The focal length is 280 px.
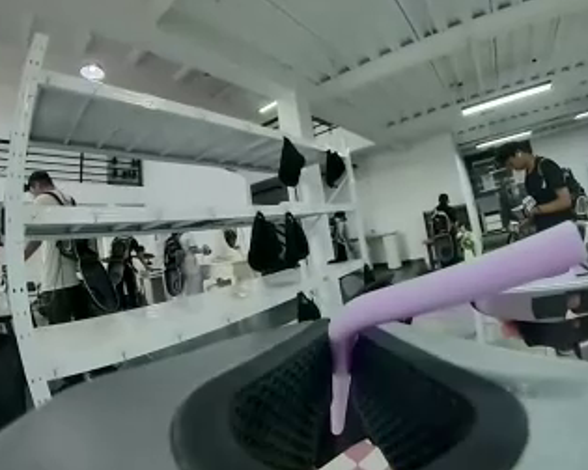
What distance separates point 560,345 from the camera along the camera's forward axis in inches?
7.68

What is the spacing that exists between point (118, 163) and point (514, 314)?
8.111m

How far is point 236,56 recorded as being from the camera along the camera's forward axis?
6.095ft

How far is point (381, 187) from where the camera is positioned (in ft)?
16.856

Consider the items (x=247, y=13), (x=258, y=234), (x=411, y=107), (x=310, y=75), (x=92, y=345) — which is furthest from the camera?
(x=411, y=107)

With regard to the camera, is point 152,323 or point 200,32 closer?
point 152,323

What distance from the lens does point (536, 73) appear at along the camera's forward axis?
8.226 ft

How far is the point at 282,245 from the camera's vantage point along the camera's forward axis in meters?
1.309

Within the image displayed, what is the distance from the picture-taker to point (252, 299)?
129.4cm

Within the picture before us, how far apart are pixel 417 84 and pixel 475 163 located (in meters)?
2.786

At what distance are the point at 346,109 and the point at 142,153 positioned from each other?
2607 mm

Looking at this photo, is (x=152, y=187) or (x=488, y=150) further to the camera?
(x=152, y=187)

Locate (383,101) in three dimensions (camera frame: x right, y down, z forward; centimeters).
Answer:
(116.0, -174.6, 328.2)

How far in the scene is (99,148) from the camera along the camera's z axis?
1.267m

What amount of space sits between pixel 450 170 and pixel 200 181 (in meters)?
4.793

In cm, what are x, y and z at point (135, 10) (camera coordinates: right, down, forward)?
(-99.8, -127.4, 125.8)

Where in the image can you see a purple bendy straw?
(480,280)

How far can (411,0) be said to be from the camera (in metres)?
1.496
